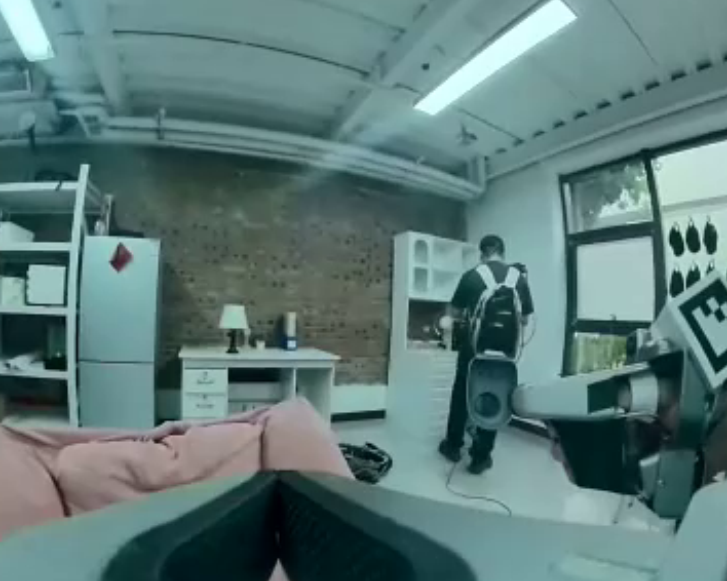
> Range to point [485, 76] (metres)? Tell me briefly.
In camera coordinates, point [485, 76] has a depth of 1.76 meters.
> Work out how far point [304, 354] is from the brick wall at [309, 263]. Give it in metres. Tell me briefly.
Point [304, 354] and the brick wall at [309, 263] are 0.90 meters apart.
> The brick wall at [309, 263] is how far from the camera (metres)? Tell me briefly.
The z-distance from the camera to the brick wall at [309, 263] is 2.90 meters.
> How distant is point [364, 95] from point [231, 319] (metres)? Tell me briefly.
From point [231, 319] to point [364, 95] it is 2.04 meters.
